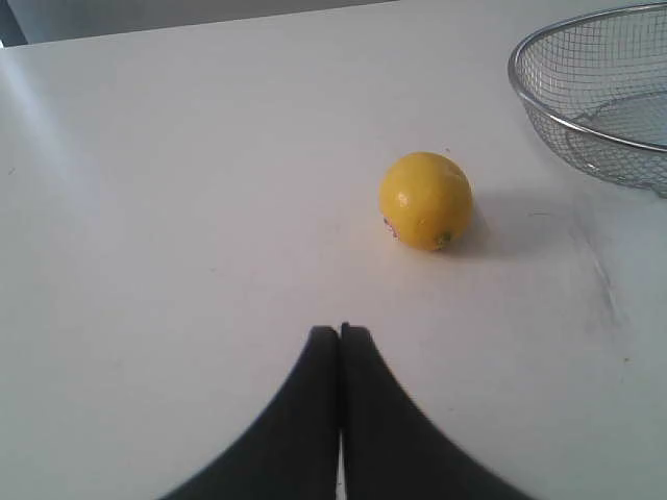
30 cm forward along the gripper axis — would that still leave it short of the lemon?
A: No
B: Yes
A
86 cm forward along the gripper axis — would that still leave it short of the basket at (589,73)?
A: Yes
B: No
B
If the gripper were to line up with the lemon, would it shift left or right?
A: right
B: left
A
Left of the end effector or right of it, where's the basket?
A: right
B: left
A
